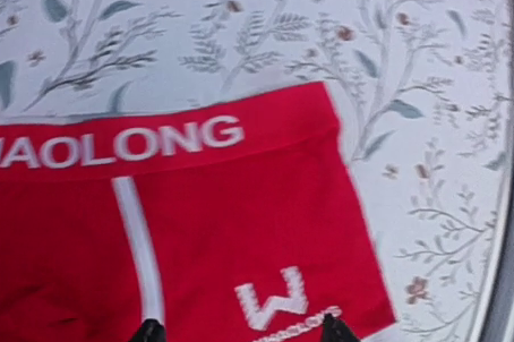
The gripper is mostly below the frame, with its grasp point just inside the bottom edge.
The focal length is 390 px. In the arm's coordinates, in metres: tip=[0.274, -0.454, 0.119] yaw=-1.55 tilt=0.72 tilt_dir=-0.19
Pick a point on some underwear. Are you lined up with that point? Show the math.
Underwear: pixel (37, 239)
Spot straight below the gripper: (208, 286)
Offset right in the image ≈ -0.095 m
Offset up in the image ≈ 0.021 m
Image right, in the arm's axes = (cos(yaw), sin(yaw)) = (cos(-1.55), sin(-1.55)) = (0.021, -1.000)
Image up, in the arm's axes = (-sin(yaw), cos(yaw)) = (1.000, 0.021)
Move = offset right × image right + offset up × image up = -0.095 × (0.021, -1.000) + 0.021 × (1.000, 0.021) = (0.019, 0.095) m
Target = tip + move = (0.274, -0.454) + (0.019, 0.095) = (0.293, -0.359) m
Length of the move = √(0.019² + 0.095²) = 0.097 m
Lined up (within 0.02 m)? 0.097 ≥ 0.02, so no
